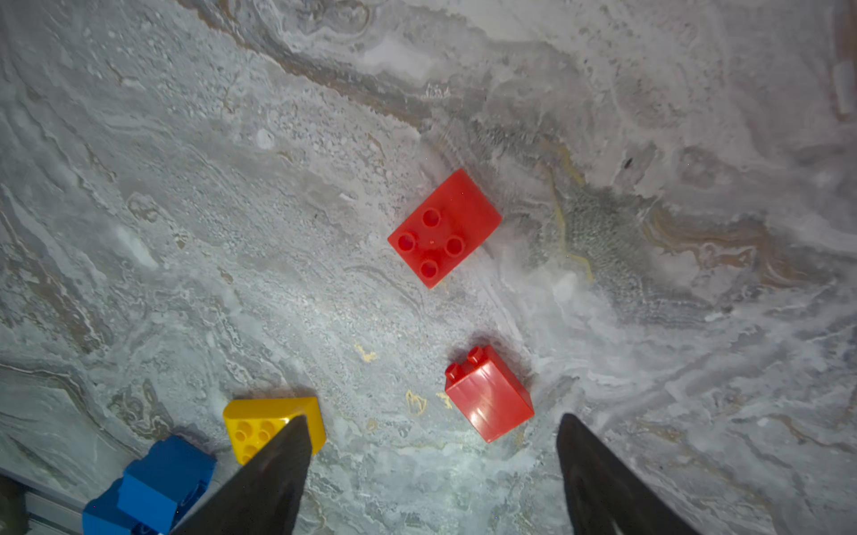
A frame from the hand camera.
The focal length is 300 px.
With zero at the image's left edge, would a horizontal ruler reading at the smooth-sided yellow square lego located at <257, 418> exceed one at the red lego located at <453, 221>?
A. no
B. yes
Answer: A.
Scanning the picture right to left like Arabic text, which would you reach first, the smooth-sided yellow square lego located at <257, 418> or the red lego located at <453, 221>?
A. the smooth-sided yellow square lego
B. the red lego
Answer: B.
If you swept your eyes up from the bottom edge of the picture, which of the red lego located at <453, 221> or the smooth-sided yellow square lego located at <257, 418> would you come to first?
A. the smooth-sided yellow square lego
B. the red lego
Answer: A.
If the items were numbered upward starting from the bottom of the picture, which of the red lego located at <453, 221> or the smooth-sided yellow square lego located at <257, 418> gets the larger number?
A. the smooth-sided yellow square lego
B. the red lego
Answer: B.
